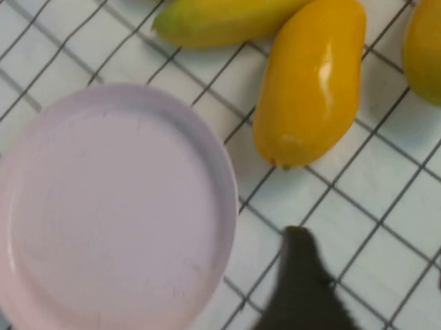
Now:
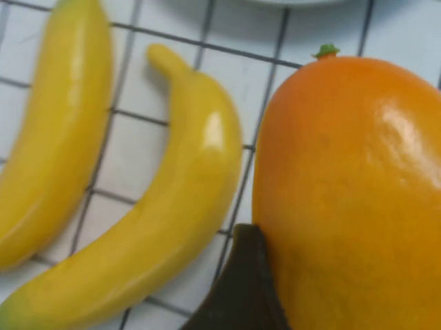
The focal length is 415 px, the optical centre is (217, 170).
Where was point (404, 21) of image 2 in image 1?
out of view
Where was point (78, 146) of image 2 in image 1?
out of view
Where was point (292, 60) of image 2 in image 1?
out of view
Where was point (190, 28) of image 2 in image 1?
out of view
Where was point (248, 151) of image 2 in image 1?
out of view
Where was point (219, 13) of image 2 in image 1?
out of view
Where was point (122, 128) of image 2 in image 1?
out of view
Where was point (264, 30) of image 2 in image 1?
out of view
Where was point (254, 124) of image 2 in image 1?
out of view
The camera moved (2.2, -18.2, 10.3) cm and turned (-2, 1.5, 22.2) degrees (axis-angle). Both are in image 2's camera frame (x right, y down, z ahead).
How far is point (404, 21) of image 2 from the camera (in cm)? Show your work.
In image 1: out of view, so can't triangulate
Depth ≈ 19.2 cm
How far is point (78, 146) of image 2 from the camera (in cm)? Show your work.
In image 1: out of view, so can't triangulate
Depth ≈ 19.6 cm
